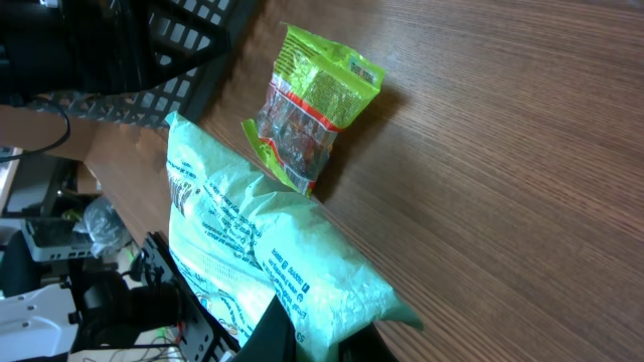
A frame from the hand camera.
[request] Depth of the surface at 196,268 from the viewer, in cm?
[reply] 11.7 cm
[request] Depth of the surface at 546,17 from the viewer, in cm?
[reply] 28.7 cm
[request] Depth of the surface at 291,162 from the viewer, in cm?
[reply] 38.0 cm
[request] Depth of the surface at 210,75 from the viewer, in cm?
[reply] 52.8 cm
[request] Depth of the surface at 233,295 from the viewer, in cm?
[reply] 10.8 cm
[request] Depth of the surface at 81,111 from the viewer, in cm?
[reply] 42.7 cm
